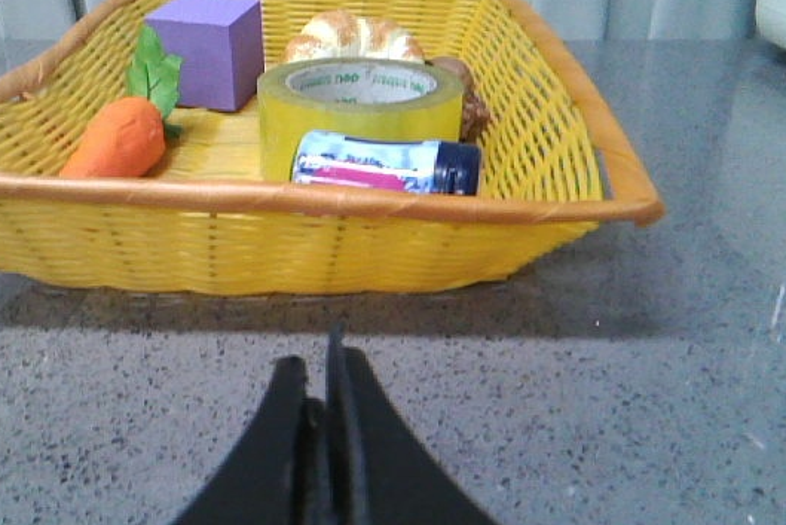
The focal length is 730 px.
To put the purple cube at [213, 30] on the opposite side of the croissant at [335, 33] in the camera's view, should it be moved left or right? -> right
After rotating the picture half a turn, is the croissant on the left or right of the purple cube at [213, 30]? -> left
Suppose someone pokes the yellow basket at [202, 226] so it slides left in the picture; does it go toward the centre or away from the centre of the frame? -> away from the centre
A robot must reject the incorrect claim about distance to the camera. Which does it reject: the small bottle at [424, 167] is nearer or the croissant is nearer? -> the croissant is nearer
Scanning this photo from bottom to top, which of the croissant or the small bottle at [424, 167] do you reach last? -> the croissant
